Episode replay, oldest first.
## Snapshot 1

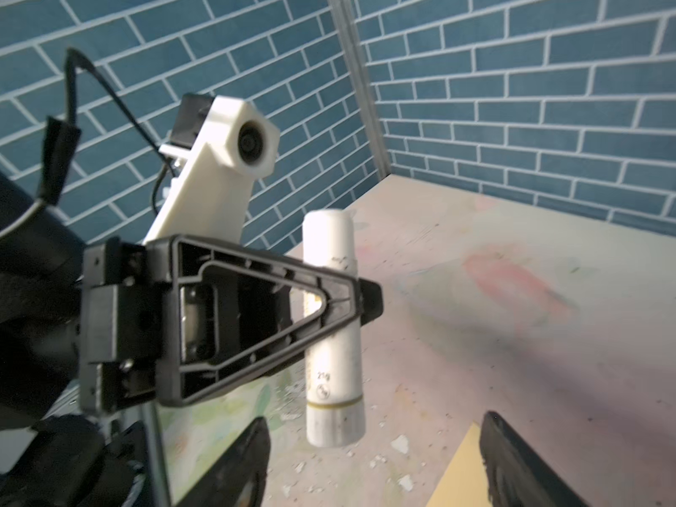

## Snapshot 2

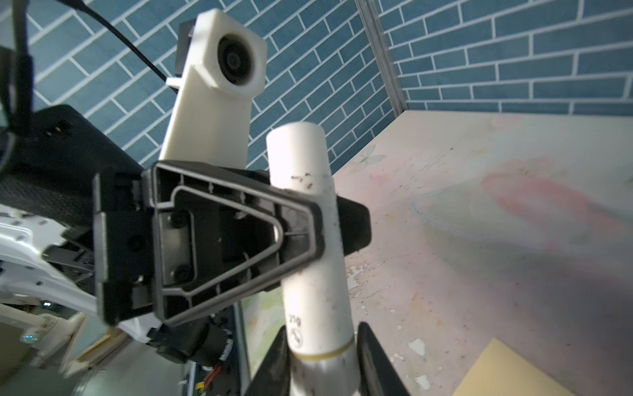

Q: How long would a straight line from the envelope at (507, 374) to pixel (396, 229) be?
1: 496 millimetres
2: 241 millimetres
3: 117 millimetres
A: 2
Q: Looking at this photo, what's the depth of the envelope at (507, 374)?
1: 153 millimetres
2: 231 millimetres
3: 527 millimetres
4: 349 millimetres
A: 2
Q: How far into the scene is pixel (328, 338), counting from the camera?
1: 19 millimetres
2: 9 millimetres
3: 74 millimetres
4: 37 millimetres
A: 3
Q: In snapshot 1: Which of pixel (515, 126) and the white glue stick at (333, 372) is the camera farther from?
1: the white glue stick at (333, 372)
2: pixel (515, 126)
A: 2
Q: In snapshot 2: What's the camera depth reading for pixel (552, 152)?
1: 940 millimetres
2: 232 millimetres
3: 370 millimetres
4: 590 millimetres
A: 3
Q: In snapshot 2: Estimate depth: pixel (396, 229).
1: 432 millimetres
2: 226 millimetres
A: 1
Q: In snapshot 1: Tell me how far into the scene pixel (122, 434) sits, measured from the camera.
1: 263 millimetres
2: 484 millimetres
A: 2
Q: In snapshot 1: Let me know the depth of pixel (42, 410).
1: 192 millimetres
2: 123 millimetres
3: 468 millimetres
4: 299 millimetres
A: 1
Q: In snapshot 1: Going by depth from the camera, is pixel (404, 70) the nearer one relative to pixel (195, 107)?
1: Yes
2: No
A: 2
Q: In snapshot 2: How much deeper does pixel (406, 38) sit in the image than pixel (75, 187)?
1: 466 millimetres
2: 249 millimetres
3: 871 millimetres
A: 1
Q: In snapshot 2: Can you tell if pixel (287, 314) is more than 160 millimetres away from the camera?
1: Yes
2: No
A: 2
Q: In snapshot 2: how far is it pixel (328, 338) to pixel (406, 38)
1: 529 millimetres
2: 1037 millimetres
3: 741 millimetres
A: 3
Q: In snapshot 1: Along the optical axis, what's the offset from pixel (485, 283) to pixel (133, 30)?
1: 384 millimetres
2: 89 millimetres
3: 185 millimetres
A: 2
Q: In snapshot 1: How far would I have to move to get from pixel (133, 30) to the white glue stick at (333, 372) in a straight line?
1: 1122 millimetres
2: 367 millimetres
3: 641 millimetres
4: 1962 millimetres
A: 3
